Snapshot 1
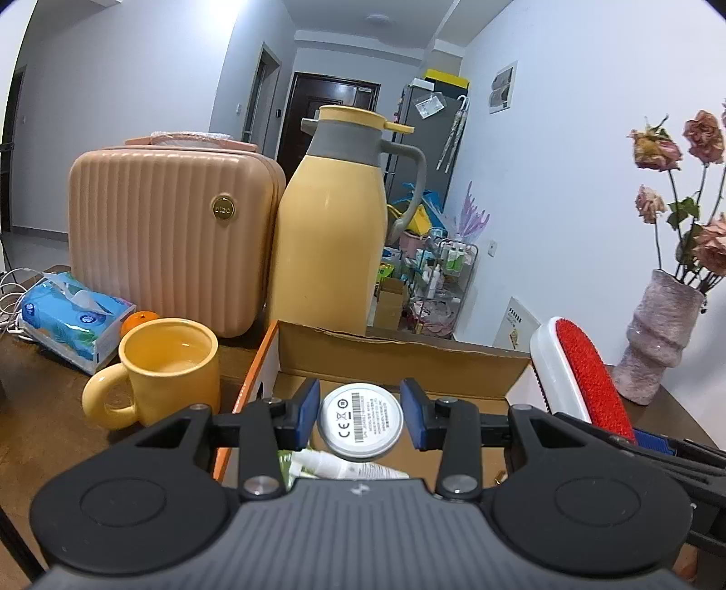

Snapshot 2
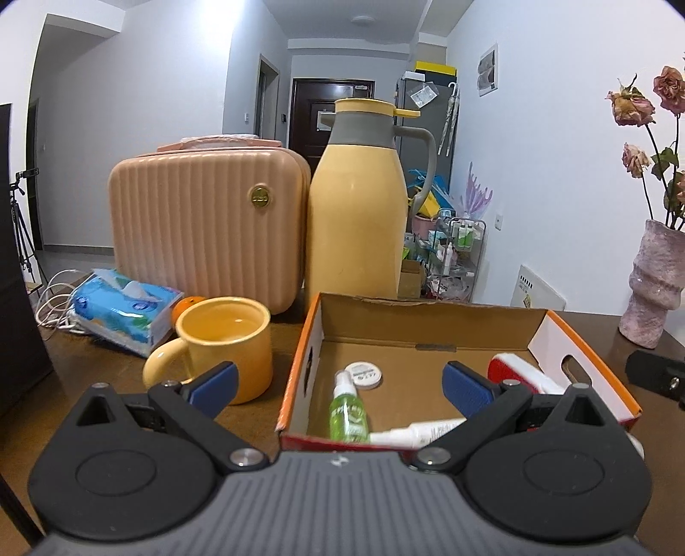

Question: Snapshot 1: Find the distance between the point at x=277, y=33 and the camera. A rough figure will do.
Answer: 2.72 m.

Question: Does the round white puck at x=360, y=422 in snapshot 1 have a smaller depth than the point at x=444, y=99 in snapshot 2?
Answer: Yes.

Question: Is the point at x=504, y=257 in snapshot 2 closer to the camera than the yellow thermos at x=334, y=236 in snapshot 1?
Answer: No.

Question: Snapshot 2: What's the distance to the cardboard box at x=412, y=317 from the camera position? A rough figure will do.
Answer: 0.40 m.

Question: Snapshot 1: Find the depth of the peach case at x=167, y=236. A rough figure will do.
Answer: 0.35 m.

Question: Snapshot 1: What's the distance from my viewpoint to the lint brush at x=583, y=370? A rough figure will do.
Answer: 0.16 m.

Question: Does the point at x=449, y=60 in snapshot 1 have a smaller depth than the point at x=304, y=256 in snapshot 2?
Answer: No.

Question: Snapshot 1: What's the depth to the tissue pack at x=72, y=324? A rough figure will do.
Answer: 0.27 m.

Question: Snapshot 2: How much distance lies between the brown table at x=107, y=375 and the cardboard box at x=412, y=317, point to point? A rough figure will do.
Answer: 0.39 m.

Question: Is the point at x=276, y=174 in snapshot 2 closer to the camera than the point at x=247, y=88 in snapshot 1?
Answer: Yes.

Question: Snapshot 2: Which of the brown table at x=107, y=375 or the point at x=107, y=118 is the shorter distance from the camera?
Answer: The brown table at x=107, y=375.

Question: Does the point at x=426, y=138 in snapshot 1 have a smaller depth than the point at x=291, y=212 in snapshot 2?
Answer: No.

